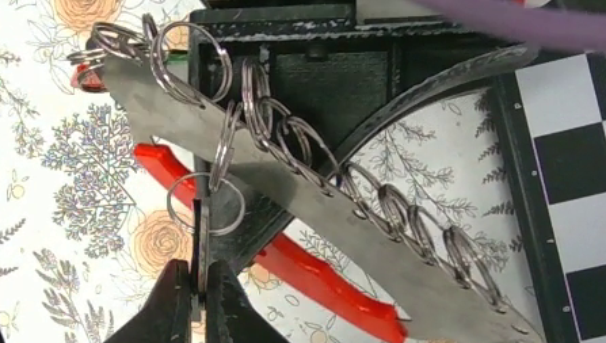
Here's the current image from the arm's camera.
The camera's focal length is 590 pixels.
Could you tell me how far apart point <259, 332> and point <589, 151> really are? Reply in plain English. Close to 27.9 cm.
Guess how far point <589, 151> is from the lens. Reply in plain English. Maybe 32.6 cm.
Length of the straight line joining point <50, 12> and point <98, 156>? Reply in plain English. Roughly 8.6 cm in a straight line.
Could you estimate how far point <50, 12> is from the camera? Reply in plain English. Roughly 31.7 cm from the viewpoint.
